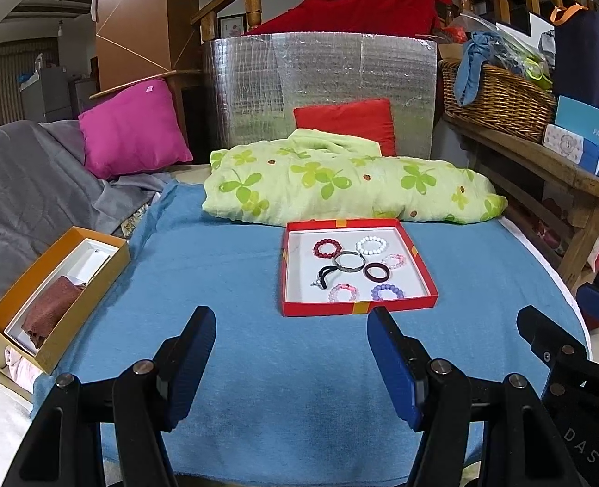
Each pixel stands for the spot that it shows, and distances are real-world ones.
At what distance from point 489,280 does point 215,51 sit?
1.273 m

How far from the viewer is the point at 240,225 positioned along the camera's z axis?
72.1 cm

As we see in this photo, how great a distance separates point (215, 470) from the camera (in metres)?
0.264

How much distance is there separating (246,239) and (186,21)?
1.052 meters

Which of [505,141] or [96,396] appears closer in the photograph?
[96,396]

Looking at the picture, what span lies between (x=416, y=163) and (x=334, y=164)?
0.234 metres

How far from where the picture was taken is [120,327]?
0.434 metres

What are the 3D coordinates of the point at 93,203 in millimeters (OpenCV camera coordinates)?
(-622, -118, 688)

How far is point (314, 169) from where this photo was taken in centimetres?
68.8

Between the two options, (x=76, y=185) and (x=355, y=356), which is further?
(x=76, y=185)

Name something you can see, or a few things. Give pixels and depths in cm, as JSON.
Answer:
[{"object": "folded brown cloth", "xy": [51, 309], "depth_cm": 38.2}, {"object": "green clover-print quilt", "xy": [336, 183], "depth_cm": 66.4}, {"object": "blue cloth", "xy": [243, 290], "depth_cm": 51.6}]

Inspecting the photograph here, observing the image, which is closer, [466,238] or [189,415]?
[189,415]

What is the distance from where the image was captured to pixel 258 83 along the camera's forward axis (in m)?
1.075

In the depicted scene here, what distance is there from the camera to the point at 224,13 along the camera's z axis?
330.3 cm

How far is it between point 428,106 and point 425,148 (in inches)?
7.58

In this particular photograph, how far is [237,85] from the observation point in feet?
3.537

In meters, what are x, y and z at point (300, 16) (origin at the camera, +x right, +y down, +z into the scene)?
(0.015, -0.943, 0.905)

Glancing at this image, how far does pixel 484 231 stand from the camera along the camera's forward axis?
25.66 inches
